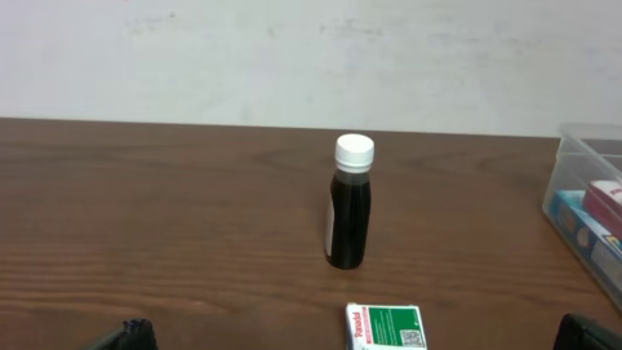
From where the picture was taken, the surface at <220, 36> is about 0.56 meters away.
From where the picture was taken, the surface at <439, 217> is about 0.44 meters away.
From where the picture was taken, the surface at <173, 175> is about 0.50 meters away.
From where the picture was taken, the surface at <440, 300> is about 0.33 meters away.
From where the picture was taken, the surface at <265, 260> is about 0.37 meters away.
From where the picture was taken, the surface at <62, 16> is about 0.55 meters away.
